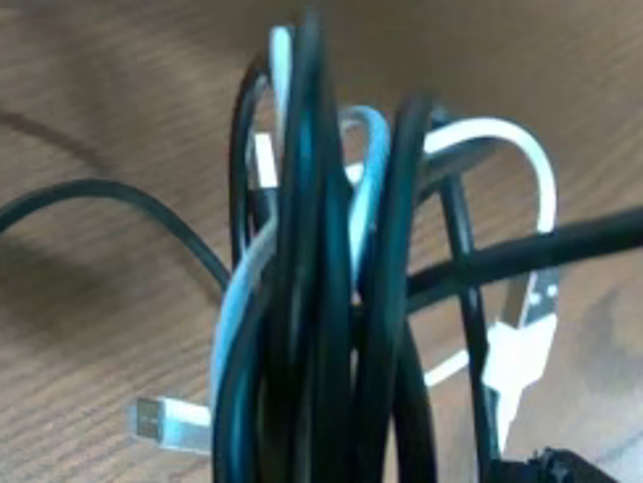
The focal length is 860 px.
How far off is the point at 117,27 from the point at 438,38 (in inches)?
5.54

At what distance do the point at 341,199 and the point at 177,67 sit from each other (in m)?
0.195

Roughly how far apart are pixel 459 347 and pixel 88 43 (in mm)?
171

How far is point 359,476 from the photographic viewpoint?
10.8cm

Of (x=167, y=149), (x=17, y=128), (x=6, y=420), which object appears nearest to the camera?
(x=6, y=420)

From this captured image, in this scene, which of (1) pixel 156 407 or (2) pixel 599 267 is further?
(2) pixel 599 267

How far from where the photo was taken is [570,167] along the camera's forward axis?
38.0cm

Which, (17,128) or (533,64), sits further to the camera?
(533,64)

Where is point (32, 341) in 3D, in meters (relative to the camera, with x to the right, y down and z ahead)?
(-0.083, 0.029, 0.240)

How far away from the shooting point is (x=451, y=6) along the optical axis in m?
0.365

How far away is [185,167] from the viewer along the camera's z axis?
0.918 feet

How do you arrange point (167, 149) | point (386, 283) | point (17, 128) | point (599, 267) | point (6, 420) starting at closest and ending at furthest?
point (386, 283), point (6, 420), point (17, 128), point (167, 149), point (599, 267)

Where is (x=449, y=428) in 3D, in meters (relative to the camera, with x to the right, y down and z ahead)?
(0.044, 0.066, 0.312)

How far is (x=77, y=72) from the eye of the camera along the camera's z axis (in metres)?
0.266

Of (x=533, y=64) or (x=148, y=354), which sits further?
(x=533, y=64)

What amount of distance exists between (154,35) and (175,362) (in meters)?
0.110

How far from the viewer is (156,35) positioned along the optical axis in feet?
0.935

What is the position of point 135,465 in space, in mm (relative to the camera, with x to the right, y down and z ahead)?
(-55, 65, 248)

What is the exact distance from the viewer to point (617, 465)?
35.3cm

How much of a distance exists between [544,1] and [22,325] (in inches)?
10.97

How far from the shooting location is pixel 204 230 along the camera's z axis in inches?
10.95

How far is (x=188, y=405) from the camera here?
0.259 metres
